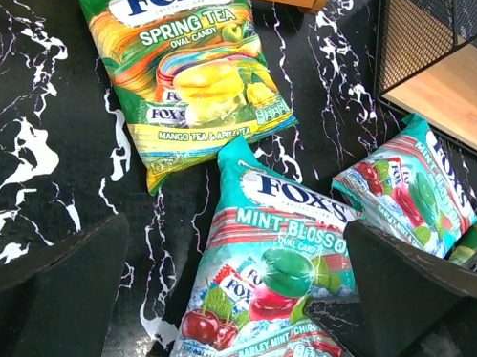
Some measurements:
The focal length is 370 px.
Measured from the fingertips, the teal candy bag @ (407,192) is 24 cm away.
